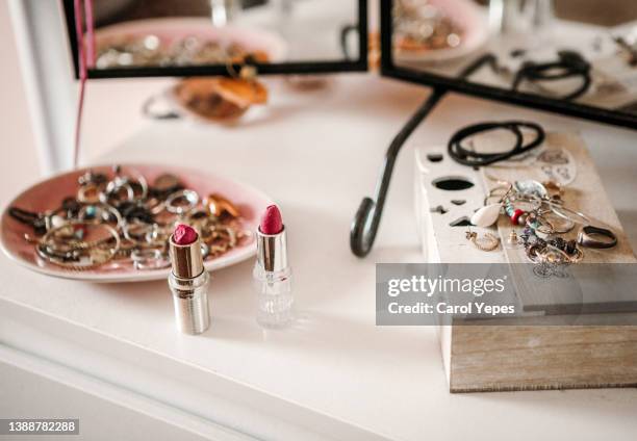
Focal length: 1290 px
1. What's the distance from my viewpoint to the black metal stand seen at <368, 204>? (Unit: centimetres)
82.1 cm
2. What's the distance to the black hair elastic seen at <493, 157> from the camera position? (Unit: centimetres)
81.5 cm
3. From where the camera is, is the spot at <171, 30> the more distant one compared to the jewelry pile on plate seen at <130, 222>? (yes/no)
yes
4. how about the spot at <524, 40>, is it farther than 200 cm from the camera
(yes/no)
no
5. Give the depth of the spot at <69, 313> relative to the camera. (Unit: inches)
30.9 in
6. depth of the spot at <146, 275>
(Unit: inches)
31.0 in
